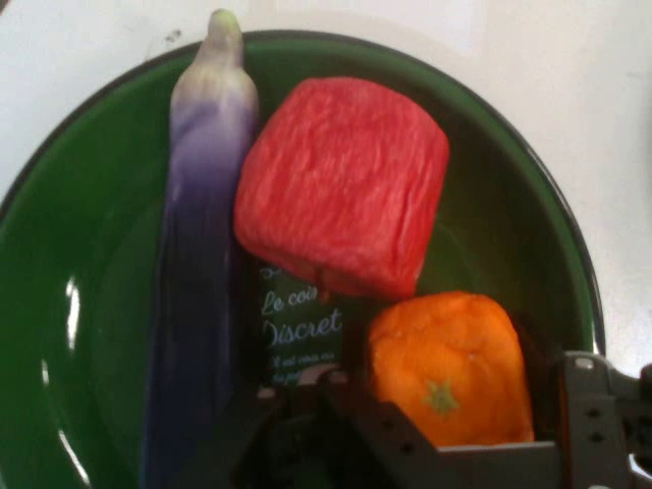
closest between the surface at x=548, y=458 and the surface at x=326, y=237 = The surface at x=548, y=458.
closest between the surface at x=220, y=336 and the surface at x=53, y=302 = The surface at x=220, y=336.
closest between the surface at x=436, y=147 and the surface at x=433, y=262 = The surface at x=436, y=147.
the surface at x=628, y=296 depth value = 23.6 centimetres.
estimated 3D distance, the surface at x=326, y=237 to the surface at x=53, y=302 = 12.7 centimetres.
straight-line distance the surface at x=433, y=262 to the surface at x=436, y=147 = 5.4 centimetres.
